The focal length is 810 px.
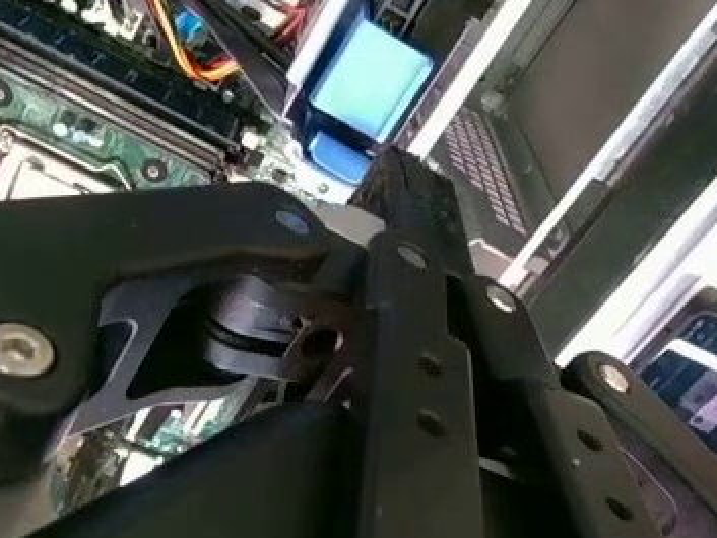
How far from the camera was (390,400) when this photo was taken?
0.085m

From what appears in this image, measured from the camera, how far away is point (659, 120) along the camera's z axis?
20.0cm

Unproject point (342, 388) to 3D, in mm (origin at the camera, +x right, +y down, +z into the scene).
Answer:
(-2, 14, 96)

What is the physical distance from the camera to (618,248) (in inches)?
8.42

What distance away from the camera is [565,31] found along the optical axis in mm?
335

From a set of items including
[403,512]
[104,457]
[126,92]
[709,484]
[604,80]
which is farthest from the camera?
[104,457]

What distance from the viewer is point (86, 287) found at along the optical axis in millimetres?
83

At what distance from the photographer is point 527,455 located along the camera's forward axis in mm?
95

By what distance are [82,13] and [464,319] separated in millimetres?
266

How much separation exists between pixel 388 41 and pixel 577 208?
6.6 centimetres

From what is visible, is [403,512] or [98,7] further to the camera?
[98,7]

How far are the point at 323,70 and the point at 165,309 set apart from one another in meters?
0.130

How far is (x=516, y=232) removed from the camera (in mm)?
253

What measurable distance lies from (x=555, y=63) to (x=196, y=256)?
267 millimetres

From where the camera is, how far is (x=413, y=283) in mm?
111

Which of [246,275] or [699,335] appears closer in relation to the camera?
[246,275]

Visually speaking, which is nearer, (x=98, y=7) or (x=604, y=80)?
(x=604, y=80)

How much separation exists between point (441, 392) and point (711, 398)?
412 mm

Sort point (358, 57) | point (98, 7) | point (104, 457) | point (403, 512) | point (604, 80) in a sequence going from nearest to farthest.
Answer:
point (403, 512) < point (358, 57) < point (604, 80) < point (98, 7) < point (104, 457)

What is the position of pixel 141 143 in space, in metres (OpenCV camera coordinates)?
(-0.099, -0.058, 0.365)

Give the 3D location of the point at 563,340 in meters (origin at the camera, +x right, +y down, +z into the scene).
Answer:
(0.058, 0.020, 0.229)

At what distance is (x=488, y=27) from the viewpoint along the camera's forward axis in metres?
0.204
